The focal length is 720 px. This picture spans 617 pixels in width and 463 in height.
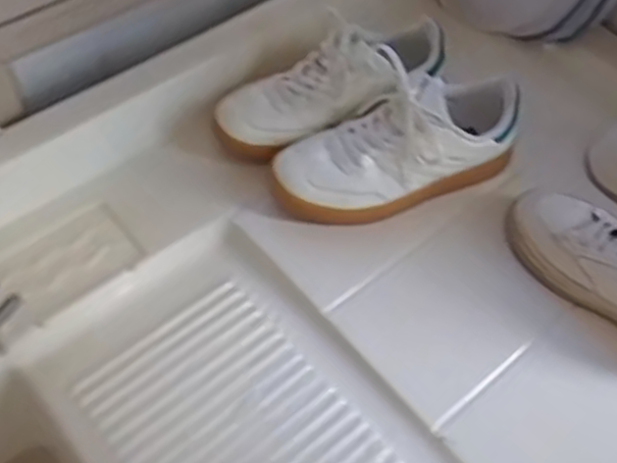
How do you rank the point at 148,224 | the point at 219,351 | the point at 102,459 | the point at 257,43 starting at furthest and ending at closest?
the point at 257,43 → the point at 148,224 → the point at 219,351 → the point at 102,459

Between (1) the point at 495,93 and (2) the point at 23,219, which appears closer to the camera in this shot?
(2) the point at 23,219

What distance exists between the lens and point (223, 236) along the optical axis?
659 millimetres

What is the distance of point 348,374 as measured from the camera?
1.952 feet

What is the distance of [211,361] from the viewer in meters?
0.595

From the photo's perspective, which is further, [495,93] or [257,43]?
[257,43]

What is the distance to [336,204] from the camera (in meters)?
0.650

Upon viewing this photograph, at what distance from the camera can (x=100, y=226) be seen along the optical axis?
0.651m

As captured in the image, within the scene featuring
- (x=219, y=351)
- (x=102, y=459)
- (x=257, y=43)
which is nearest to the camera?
(x=102, y=459)

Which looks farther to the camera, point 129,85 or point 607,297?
point 129,85

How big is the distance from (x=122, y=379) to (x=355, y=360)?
7.49 inches

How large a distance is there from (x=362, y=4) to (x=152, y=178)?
13.96 inches

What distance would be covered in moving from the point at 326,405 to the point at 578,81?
502mm

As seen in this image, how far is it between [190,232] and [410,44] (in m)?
0.293

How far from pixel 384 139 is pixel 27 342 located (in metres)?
0.350

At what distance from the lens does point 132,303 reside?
615mm

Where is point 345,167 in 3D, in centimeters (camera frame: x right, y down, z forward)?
(3.3, -5.7, 64.6)

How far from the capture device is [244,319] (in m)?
0.625

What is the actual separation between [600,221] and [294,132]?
0.936 feet

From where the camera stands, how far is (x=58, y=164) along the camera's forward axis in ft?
2.137

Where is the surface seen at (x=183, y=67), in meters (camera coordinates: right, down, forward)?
(-0.129, -0.168, 0.736)

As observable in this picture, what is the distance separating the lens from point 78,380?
57.7 cm

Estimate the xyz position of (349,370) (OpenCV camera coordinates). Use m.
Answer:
(0.034, 0.115, 0.596)
